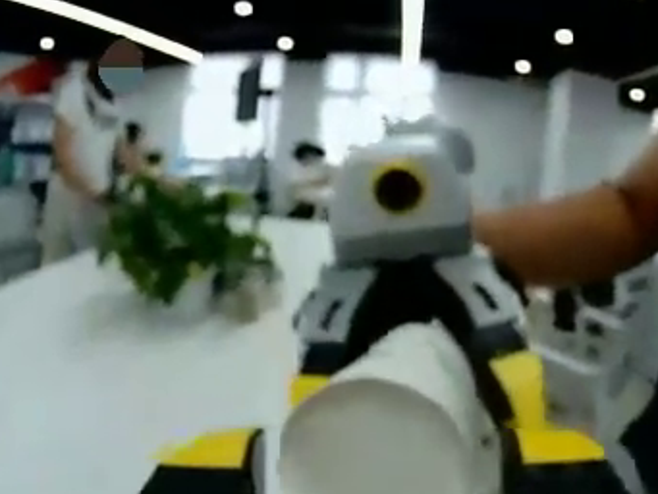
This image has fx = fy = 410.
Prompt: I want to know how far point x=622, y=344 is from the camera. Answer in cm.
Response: It's about 130.0 centimeters away.

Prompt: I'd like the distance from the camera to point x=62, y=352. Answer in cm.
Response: It's roughly 64.6 centimeters from the lens.

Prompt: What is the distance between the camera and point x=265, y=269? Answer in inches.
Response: The depth is 36.7 inches.

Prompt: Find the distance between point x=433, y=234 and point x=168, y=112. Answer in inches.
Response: The distance is about 254.9 inches.

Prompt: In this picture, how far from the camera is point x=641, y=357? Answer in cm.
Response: I'd estimate 131.5 centimeters.

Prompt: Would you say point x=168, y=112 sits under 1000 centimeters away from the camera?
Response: Yes.

